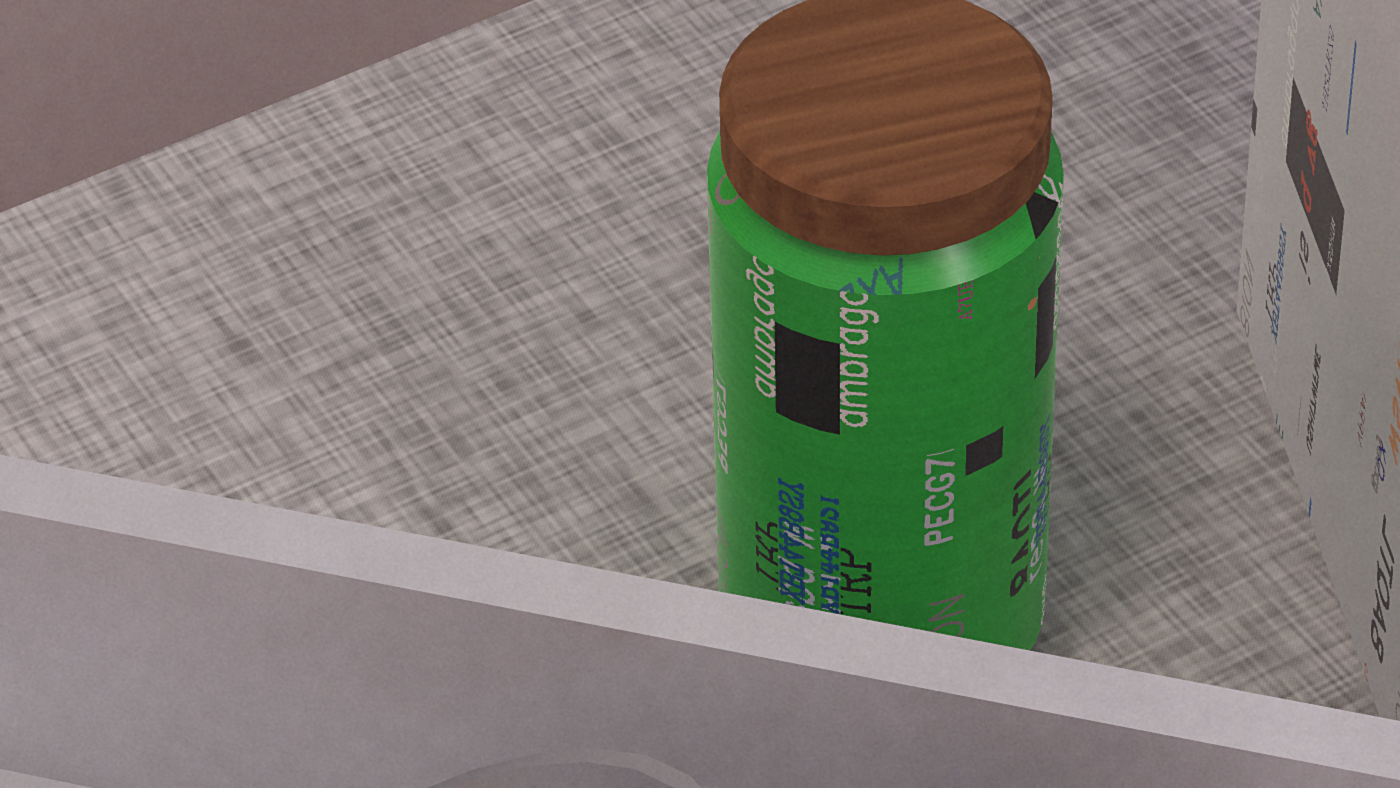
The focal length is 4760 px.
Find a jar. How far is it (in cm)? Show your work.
Location: (886, 316)
Endpoints: (711, 313), (1056, 328)
Size in pixels = sqrt((1056 - 711)**2 + (328 - 313)**2) = 345 px
Real size ~ 6.1 cm
Depth = focal length * real size / size in pixels = 4760 * 6.1 / 345 = 84.2 cm
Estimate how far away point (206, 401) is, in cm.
95.9
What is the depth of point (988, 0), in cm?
104.2
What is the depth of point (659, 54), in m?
1.031
